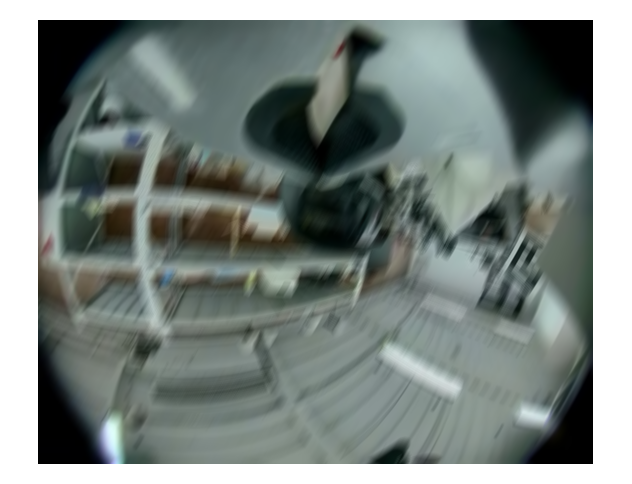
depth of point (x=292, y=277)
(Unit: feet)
3.3 feet.
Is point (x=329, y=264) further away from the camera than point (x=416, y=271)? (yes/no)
No.
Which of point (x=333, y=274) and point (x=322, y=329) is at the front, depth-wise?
Point (x=333, y=274).
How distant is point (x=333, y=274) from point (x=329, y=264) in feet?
0.9 feet.
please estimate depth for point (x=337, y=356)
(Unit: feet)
5.2 feet.
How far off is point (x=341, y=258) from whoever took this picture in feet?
5.2 feet.
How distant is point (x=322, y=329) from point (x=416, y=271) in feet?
14.1 feet.
